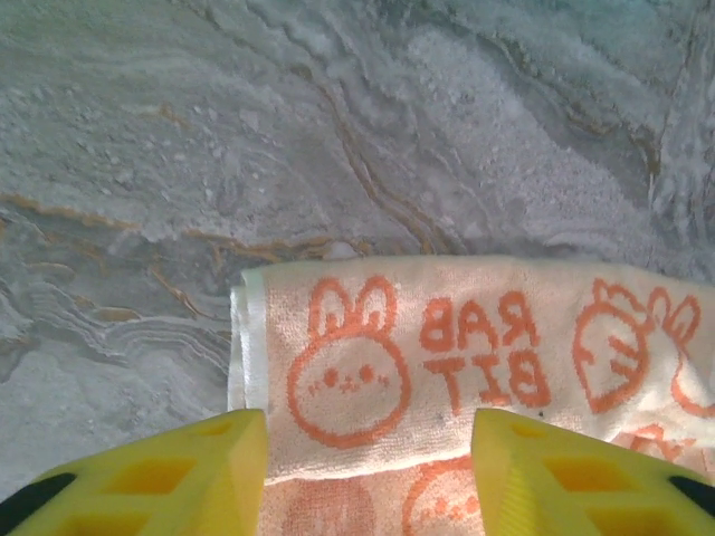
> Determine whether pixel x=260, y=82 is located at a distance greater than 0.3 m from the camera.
Nope
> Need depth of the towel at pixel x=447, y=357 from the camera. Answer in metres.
Approximately 0.183 m
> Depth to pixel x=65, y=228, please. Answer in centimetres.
Approximately 16.8 cm
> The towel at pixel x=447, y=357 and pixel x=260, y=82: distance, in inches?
Approximately 5.8 in
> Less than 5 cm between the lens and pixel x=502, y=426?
Nope
